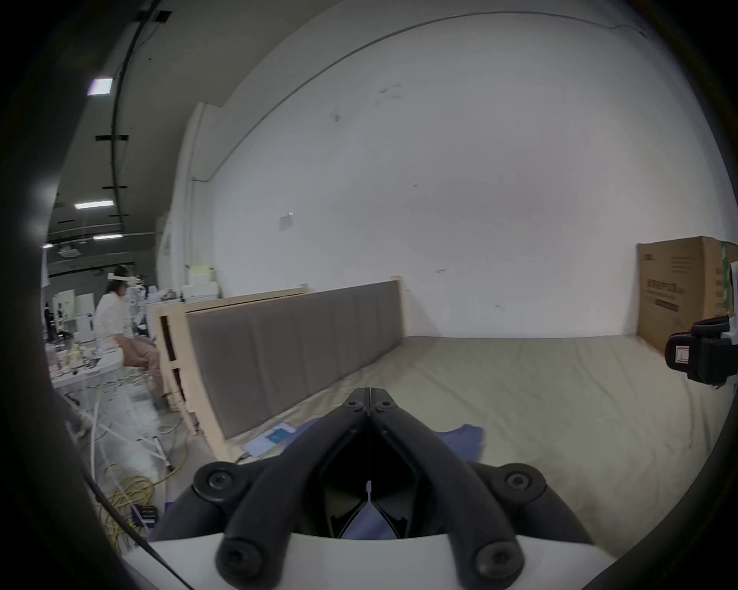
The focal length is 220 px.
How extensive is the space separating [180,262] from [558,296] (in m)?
4.862

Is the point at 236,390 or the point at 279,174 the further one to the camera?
the point at 279,174

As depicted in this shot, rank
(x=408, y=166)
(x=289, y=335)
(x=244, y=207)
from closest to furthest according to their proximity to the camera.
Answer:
(x=289, y=335) < (x=408, y=166) < (x=244, y=207)

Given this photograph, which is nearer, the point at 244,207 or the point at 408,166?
the point at 408,166

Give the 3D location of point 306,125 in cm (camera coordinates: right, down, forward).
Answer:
(-61.4, -165.3, 164.1)

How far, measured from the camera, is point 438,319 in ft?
4.126

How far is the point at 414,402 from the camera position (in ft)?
1.976

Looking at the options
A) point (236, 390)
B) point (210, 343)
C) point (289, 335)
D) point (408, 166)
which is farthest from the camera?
point (408, 166)

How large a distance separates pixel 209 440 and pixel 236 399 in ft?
0.500

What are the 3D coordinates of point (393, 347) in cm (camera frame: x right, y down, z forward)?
(13.6, 29.0, 118.6)

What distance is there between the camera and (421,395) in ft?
2.089

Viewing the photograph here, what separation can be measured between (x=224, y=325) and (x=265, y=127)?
285.3 cm

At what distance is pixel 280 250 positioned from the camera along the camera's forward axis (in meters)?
1.980

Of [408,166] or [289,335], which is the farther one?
[408,166]

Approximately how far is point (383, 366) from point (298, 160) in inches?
75.27

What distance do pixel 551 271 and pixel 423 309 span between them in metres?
0.781

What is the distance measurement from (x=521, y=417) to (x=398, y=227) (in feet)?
3.896

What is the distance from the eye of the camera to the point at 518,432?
37.0 cm

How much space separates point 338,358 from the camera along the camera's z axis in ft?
2.659

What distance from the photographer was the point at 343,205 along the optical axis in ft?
4.987

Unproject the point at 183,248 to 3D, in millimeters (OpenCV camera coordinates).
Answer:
(-3373, -861, 2956)

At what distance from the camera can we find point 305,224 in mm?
1757

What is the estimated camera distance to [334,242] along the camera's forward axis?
5.262 feet
